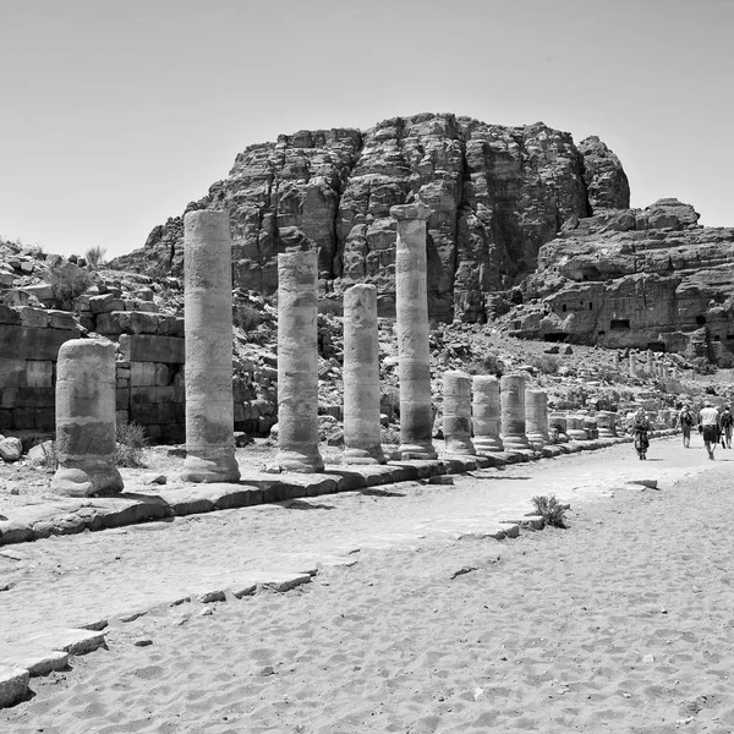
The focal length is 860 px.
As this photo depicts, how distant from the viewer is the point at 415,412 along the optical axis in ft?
72.1

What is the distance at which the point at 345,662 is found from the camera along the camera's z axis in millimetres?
6387

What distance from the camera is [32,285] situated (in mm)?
23297

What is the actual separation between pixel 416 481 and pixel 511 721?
47.0ft

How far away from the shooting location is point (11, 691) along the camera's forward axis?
5547 mm

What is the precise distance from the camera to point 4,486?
589 inches

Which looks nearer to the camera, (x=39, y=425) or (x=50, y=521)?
(x=50, y=521)

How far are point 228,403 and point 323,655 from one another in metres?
10.1

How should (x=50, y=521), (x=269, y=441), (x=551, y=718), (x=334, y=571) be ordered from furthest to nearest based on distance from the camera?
(x=269, y=441) → (x=50, y=521) → (x=334, y=571) → (x=551, y=718)

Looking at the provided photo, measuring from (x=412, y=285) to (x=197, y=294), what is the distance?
299 inches

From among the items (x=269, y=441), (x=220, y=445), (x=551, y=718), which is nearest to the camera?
(x=551, y=718)

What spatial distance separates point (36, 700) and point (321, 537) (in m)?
6.57

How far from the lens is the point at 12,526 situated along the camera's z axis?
10789mm

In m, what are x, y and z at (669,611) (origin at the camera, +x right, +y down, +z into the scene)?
(2.68, 2.16, 7.61)

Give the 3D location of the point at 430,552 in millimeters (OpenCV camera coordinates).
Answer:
(754, 2219, 10281)

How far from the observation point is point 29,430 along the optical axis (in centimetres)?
2031

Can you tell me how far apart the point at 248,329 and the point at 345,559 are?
72.3 feet

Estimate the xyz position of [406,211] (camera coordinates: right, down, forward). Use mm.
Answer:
(1024, -4015, 22109)

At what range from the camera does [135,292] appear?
85.1 feet

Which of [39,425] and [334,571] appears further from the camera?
[39,425]

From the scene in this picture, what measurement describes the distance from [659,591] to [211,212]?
11.0m

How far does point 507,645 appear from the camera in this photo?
6684mm

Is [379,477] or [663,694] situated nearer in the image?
[663,694]
